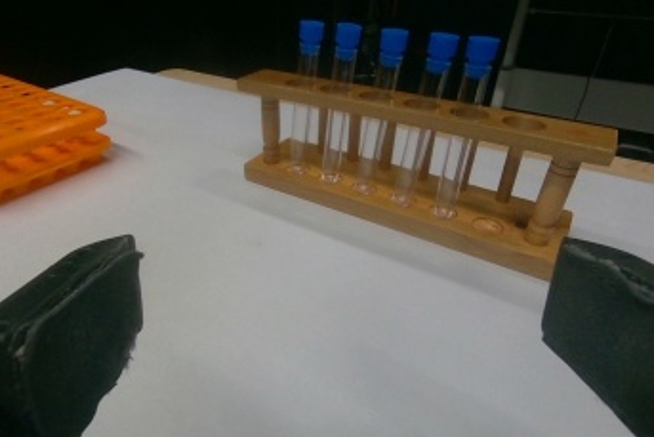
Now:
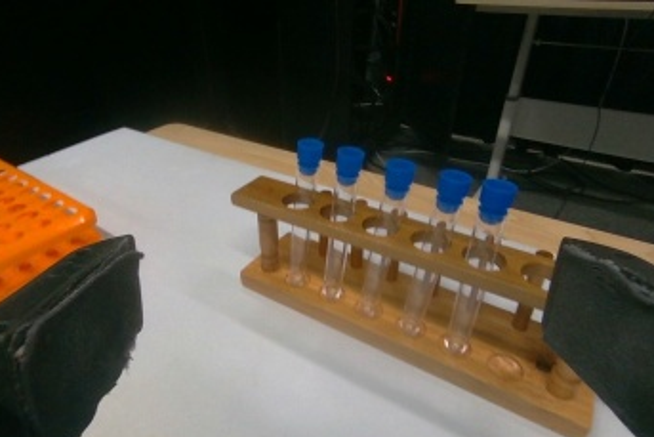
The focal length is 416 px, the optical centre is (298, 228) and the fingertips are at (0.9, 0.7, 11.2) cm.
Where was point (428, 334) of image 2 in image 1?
[418, 205]
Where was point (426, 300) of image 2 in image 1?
[414, 182]
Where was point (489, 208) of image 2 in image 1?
[472, 60]
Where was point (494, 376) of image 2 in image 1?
[478, 232]
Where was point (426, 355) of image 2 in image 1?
[416, 219]
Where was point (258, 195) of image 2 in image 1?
[262, 79]
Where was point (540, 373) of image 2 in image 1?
[518, 229]
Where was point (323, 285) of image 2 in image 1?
[321, 173]
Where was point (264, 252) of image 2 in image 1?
[266, 144]
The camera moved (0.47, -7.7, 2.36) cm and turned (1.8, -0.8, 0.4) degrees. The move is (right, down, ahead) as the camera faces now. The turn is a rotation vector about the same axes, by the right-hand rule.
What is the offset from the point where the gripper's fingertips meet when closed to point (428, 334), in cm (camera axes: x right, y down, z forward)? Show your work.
In image 1: (418, 205)
Lens distortion: small
With the camera's turn undone = (418, 205) rotated by (-1.8, 0.8, -0.4) degrees = (424, 217)
Parallax in y = 217 − 334 = -117 px
Pixels from centre = 217 − 228 = -11 px
Depth = (focal length × move down − pixels from centre × move ahead) / parallax = (416 × (-7.7) − (-11) × 2.36) / (-117) = (-3203.2 − (-25.96)) / (-117) = -3177.24 / (-117) = 27.2 cm
Right of the camera = (x − centre x) × depth / focal length = (428 − 298) × 27.2 / 416 = 8.5 cm
Down from the camera = (y − centre y) × depth / focal length = (334 − 228) × 27.2 / 416 = 6.9 cm
Offset = (right, down, depth) − fingertips = (8.5, 6.9, 27.2) − (0.9, 0.7, 11.2) = (7.6, 6.2, 16.0) cm
Between the fingers? no
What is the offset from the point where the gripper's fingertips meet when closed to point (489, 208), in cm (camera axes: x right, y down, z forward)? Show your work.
In image 1: (472, 60)
Lens distortion: small
With the camera's turn undone = (472, 60) rotated by (-1.8, 0.8, -0.4) degrees = (476, 73)
Parallax in y = 73 − 208 = -135 px
Pixels from centre = 73 − 228 = -155 px
Depth = (focal length × move down − pixels from centre × move ahead) / parallax = (416 × (-7.7) − (-155) × 2.36) / (-135) = (-3203.2 − (-365.8)) / (-135) = -2837.4 / (-135) = 21.0 cm
Right of the camera = (x − centre x) × depth / focal length = (489 − 298) × 21.0 / 416 = 9.6 cm
Down from the camera = (y − centre y) × depth / focal length = (208 − 228) × 21.0 / 416 = -1.0 cm
Offset = (right, down, depth) − fingertips = (9.6, -1.0, 21.0) − (0.9, 0.7, 11.2) = (8.7, -1.7, 9.8) cm
Between the fingers? no
